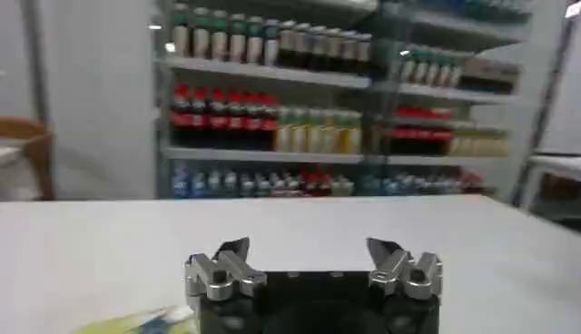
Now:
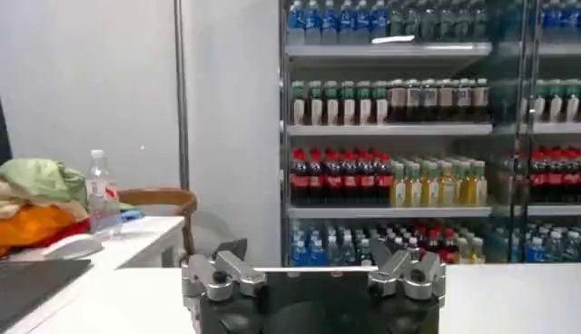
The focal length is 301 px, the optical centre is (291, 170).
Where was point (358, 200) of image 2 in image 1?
[242, 142]
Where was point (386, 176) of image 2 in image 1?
[271, 121]
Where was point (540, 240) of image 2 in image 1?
[396, 185]
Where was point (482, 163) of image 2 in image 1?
[359, 115]
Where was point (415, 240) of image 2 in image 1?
[296, 183]
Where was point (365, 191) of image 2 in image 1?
[249, 134]
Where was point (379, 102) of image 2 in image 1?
[268, 42]
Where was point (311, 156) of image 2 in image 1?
[194, 93]
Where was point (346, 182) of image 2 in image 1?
[231, 124]
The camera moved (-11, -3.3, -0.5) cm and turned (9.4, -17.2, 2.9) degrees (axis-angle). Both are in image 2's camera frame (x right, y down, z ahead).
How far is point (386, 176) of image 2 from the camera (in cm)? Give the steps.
Same point in image 1: (271, 121)
Lens distortion: small
Without the rotation = (271, 121) rotated by (-9.4, 17.2, -2.9) degrees = (361, 169)
Shift in x = 361 - 386 = -25 px
Pixels from centre = 361 - 291 = 70 px
Depth = (focal length * move right - pixels from centre * move ahead) / shift = (301 * (-11) - 70 * (-0.5)) / (-25) = (-3311 - (-35)) / (-25) = -3276 / (-25) = 131.0 cm
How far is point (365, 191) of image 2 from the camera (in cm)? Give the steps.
Same point in image 1: (249, 134)
Lens distortion: small
Without the rotation = (249, 134) rotated by (-9.4, 17.2, -2.9) degrees = (340, 184)
Shift in x = 340 - 365 = -25 px
Pixels from centre = 340 - 291 = 49 px
Depth = (focal length * move right - pixels from centre * move ahead) / shift = (301 * (-11) - 49 * (-0.5)) / (-25) = (-3311 - (-24.5)) / (-25) = -3286.5 / (-25) = 131.5 cm
